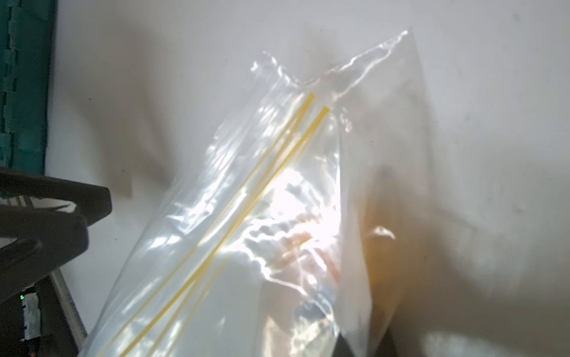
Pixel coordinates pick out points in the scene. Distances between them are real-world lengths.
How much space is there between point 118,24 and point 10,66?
7.62 inches

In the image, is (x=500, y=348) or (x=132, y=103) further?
(x=132, y=103)

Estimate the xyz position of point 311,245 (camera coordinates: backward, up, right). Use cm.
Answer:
(-10.6, -1.9, 0.9)

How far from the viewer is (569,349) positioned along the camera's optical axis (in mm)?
63

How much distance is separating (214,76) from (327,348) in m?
0.107

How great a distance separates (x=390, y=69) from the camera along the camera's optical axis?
8.4 cm

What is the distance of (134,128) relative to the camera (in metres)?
0.222

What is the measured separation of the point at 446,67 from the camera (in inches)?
2.89

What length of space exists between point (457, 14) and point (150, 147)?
176mm

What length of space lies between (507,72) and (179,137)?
0.485ft

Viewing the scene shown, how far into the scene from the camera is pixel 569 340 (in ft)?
0.204

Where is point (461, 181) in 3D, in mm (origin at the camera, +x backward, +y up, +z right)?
(-75, -1, 43)

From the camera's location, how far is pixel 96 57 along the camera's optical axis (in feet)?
0.918

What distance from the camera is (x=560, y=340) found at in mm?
64

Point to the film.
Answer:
(237,259)

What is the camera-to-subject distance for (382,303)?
0.305 feet

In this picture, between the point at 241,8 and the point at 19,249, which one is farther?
the point at 19,249

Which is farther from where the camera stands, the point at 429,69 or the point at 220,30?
the point at 220,30
